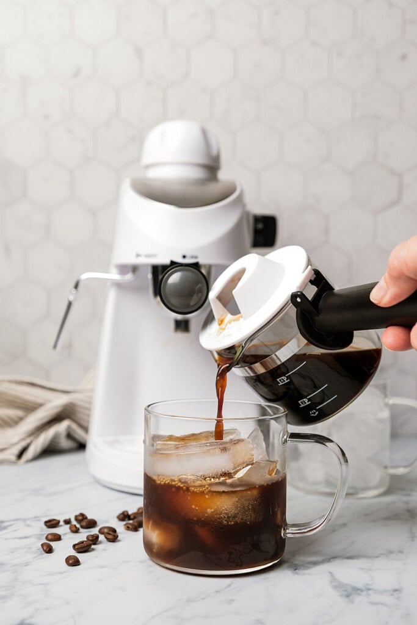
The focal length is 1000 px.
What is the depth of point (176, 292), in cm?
73.2
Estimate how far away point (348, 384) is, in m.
0.64
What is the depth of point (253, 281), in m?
0.62
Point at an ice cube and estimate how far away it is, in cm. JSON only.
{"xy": [200, 459], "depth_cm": 59.5}
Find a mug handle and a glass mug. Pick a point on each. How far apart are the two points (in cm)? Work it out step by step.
Mug handle: at (339, 488), depth ≈ 62.4 cm
Glass mug: at (222, 486), depth ≈ 59.4 cm
Difference in the image plane ≈ 7.4 cm
Depth difference = 62.4 - 59.4 = 3.0 cm
Total distance = sqrt(difference in the image plane^2 + depth difference^2) = sqrt(7.4^2 + 3.0^2) = 8.0 cm
